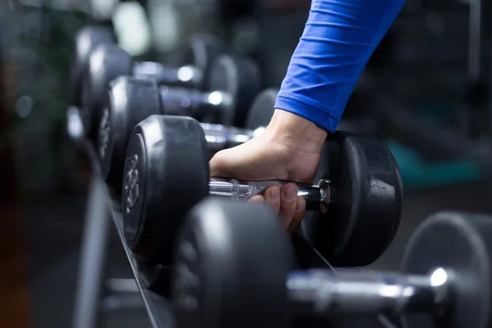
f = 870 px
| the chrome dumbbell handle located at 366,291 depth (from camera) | 72.5 cm |
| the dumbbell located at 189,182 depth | 79.9 cm |
